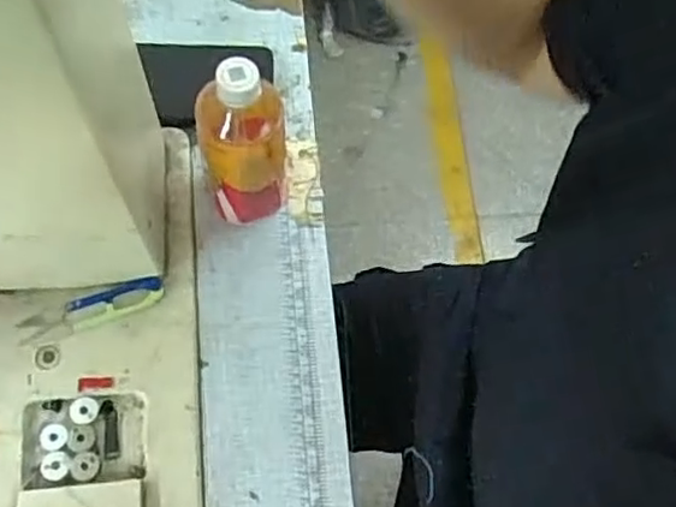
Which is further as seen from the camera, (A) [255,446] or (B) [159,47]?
(B) [159,47]

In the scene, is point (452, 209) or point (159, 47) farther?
point (452, 209)

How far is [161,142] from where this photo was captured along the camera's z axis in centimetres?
69.0

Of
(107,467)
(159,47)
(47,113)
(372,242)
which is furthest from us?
(372,242)

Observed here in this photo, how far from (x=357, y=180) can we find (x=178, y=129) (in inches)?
33.26

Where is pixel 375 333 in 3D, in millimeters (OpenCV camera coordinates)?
(37, 77, 731)

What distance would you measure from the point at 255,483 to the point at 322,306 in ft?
0.512

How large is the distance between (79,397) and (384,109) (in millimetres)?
1064

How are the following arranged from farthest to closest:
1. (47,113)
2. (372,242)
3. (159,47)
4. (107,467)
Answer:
(372,242) → (159,47) → (107,467) → (47,113)

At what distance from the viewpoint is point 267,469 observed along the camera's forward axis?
1.974 feet

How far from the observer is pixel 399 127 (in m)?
1.541

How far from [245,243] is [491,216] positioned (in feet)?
2.978

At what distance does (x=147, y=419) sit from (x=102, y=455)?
0.042m

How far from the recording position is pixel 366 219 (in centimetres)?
149.0

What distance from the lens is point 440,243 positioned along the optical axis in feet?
4.909

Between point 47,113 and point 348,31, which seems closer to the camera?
point 47,113

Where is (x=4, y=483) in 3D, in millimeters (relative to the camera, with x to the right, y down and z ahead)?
(-253, 174, 579)

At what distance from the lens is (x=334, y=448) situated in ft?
2.010

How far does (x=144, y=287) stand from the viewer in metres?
0.637

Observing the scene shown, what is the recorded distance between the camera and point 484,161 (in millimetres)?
1446

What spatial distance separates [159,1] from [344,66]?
0.838m

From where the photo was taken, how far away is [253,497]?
1.944 feet

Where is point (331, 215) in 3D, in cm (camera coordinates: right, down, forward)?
(-1.3, -7.4, 147.0)
